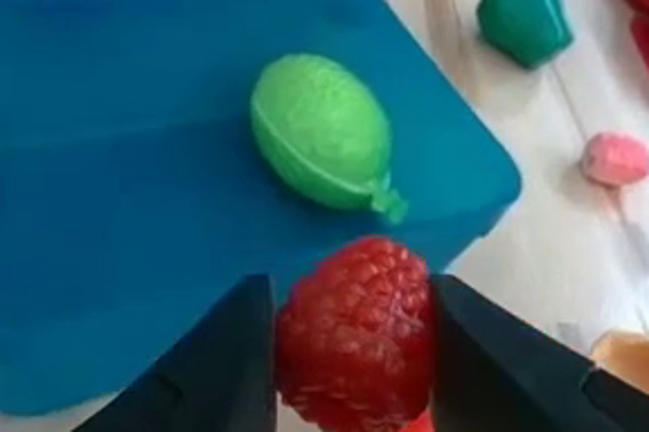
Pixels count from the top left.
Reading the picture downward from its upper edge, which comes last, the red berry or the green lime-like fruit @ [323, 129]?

the red berry

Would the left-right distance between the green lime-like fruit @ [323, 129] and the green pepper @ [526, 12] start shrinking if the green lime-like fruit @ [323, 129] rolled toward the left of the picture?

no

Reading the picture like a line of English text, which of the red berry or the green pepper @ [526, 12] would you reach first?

the red berry

